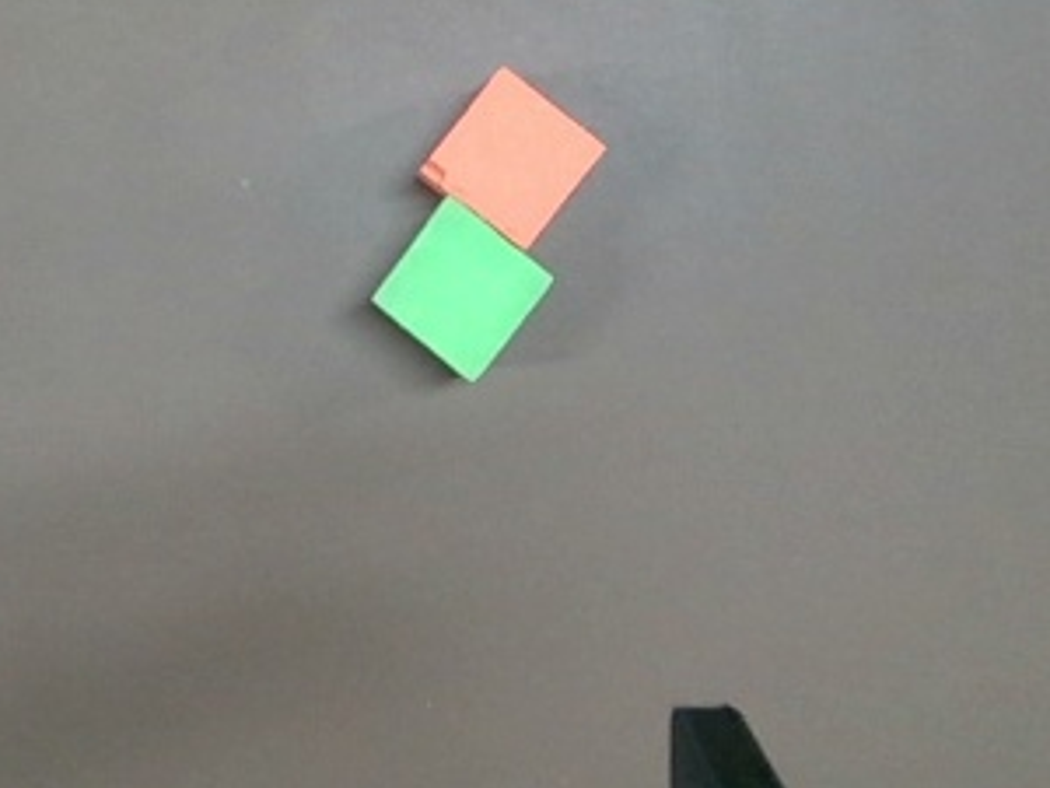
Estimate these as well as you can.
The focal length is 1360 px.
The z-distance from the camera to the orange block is 59.8 cm.
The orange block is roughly 5.7 cm across.
